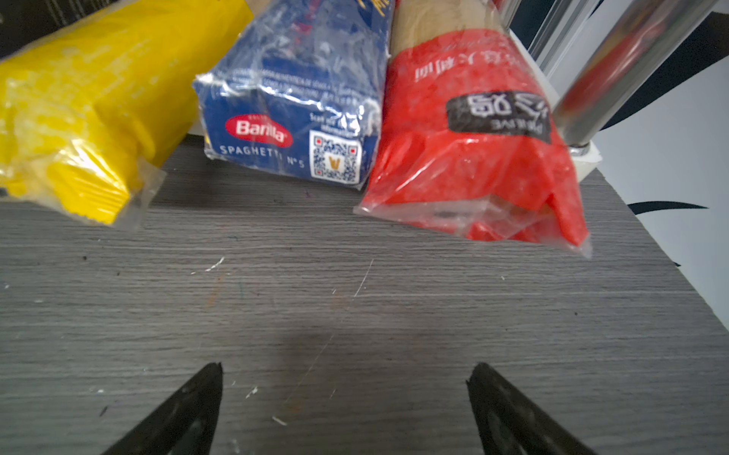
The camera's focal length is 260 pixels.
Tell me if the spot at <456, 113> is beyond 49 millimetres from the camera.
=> Yes
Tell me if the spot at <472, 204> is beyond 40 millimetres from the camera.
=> Yes
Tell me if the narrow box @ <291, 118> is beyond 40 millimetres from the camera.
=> Yes
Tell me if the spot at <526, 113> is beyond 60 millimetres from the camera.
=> Yes
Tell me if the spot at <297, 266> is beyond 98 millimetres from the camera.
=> Yes
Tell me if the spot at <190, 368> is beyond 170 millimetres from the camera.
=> No
